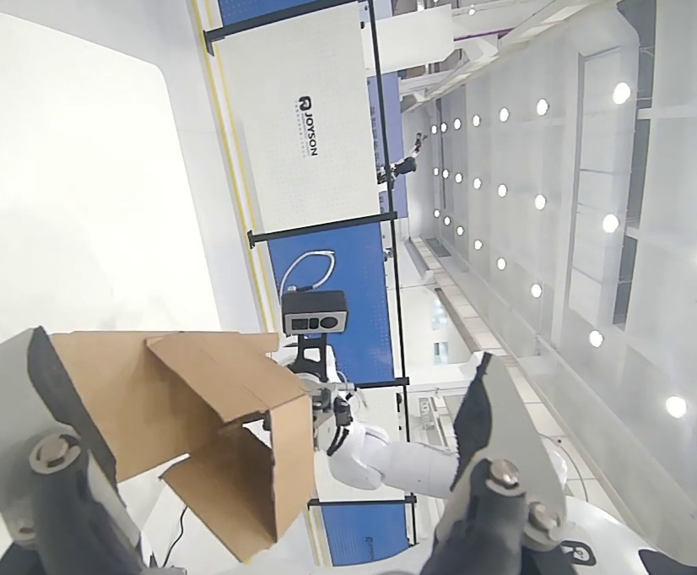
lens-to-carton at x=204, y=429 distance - 11.4 inches.
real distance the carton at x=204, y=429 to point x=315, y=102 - 122.4 inches.
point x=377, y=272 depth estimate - 135.2 inches.
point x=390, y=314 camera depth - 141.7 inches.
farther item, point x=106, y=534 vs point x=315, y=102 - Point x=315, y=102.
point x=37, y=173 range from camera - 14.7 inches.
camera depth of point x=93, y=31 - 60.0 inches.
